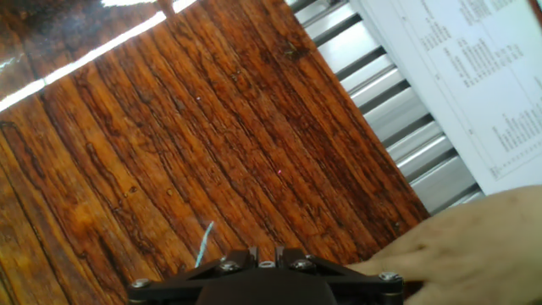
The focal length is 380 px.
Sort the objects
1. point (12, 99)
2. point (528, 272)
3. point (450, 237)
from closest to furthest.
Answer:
point (528, 272) → point (450, 237) → point (12, 99)

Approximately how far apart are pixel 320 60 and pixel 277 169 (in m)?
0.113

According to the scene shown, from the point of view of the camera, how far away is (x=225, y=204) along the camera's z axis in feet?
1.155

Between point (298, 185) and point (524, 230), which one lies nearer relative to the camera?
point (524, 230)

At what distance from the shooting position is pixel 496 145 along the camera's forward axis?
364mm

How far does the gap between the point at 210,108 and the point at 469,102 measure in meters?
0.246

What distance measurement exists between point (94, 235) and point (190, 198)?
9.0 cm

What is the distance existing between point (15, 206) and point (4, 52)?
0.464 feet

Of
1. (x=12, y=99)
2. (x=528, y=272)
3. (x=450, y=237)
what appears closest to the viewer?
(x=528, y=272)

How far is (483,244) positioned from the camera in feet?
0.908

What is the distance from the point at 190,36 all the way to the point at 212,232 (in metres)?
0.184

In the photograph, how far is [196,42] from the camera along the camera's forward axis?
1.190 ft

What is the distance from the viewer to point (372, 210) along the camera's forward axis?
14.07 inches

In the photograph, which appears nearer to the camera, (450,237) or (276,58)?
(450,237)

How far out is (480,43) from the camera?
37.0cm

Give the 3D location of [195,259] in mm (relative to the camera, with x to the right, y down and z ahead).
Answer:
(-71, 100, 346)

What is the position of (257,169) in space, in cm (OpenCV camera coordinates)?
(-1.5, 1.9, 35.6)

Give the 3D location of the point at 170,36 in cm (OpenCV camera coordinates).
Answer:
(-9.7, -10.6, 36.2)

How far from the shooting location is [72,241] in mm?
343

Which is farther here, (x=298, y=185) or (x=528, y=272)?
(x=298, y=185)

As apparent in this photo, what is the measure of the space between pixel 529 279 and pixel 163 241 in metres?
0.289

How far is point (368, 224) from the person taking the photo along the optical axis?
35.6 centimetres

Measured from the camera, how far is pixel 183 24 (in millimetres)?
364
